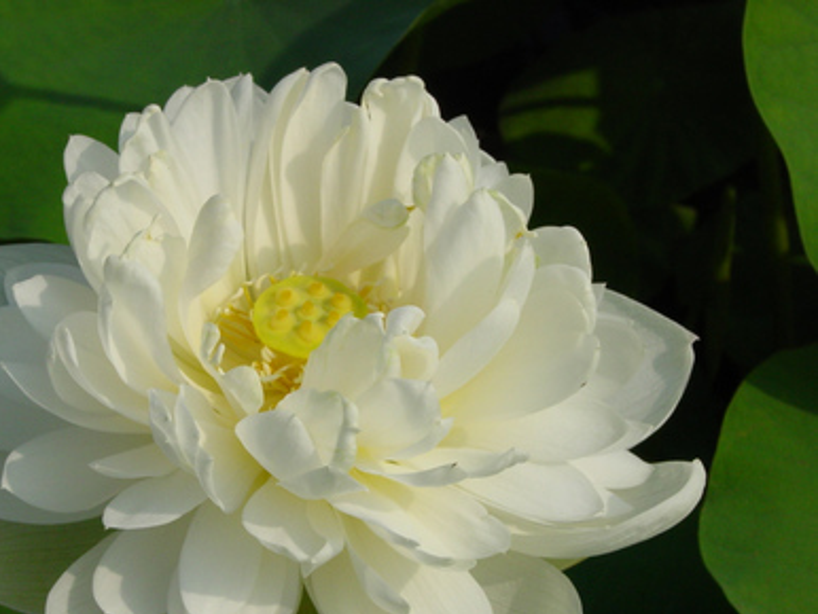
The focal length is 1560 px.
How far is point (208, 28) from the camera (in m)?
0.513
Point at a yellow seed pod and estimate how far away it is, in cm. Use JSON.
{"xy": [301, 312], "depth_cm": 39.0}
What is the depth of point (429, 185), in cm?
36.9
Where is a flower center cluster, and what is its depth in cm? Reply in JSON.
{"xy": [282, 329], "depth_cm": 39.0}
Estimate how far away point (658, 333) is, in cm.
39.7
